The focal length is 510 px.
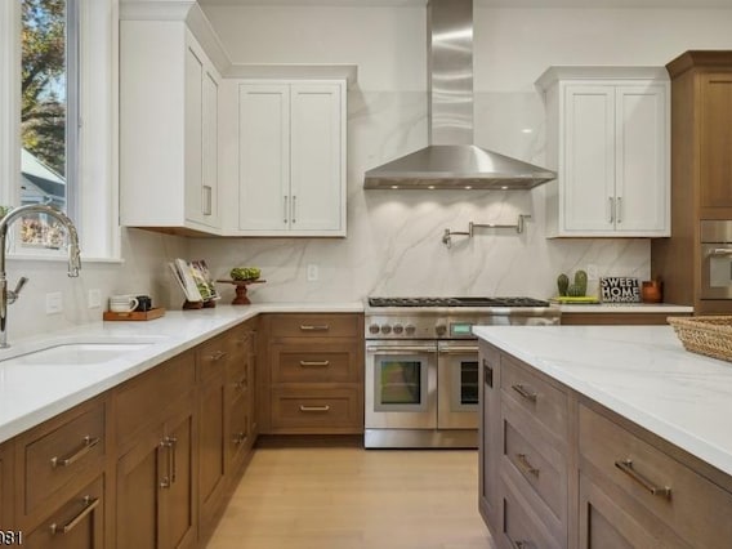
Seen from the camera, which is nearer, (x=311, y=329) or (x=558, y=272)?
(x=311, y=329)

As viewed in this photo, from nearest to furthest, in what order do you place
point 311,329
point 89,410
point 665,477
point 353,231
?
point 665,477
point 89,410
point 311,329
point 353,231

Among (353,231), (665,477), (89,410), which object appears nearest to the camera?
(665,477)

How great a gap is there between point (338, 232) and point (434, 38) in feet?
5.09

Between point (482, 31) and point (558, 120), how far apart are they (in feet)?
3.12

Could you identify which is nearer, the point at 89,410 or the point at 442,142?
the point at 89,410

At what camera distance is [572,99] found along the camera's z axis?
364cm

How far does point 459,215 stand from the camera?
3936mm

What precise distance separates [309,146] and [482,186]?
1288mm

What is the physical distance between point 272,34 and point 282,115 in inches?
31.5

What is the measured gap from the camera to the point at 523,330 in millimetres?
1962

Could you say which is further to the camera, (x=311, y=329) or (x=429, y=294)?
(x=429, y=294)

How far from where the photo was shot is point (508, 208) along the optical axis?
394 centimetres

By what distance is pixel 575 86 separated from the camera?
3.64 m

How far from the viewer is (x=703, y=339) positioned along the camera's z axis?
4.50 feet

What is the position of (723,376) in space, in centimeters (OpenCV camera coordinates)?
(78, 22, 112)

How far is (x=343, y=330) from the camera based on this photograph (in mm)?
3326

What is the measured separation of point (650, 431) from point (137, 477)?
1.27 m

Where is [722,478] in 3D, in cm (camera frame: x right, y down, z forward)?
(51, 29, 74)

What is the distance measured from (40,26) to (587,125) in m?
3.30

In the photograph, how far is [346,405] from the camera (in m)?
3.33

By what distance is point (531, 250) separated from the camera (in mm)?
3955

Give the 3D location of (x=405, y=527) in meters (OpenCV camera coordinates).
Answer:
(0.18, 1.13, 2.30)
